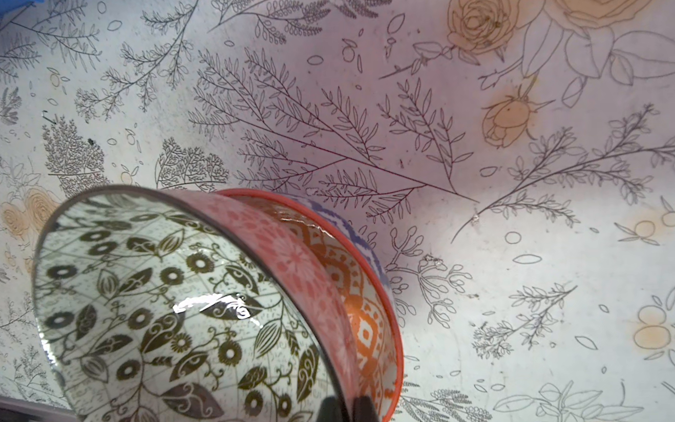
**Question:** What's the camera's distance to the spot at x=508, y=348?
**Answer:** Close to 6.5 in.

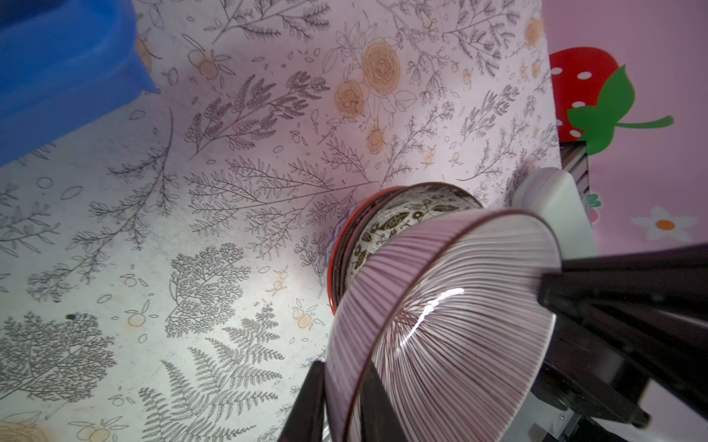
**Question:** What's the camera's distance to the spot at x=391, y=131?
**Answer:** Close to 9.1 in.

